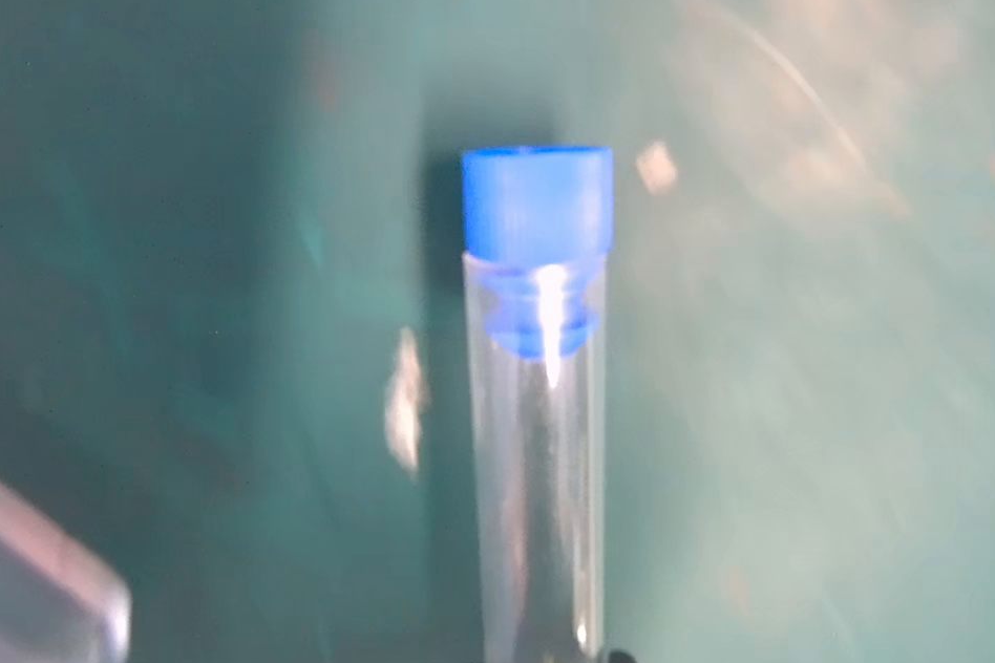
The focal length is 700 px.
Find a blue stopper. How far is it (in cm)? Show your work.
Position in the image: (535, 192)
Endpoints: (464, 207), (612, 207)
Span in pixels = 612 - 464 = 148 px
Physical span ≈ 1.8 cm
Depth = focal length * physical span / span in pixels = 700 * 1.8 / 148 = 8.5 cm
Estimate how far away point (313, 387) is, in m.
0.093
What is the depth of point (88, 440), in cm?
9.3
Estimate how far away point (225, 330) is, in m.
0.090
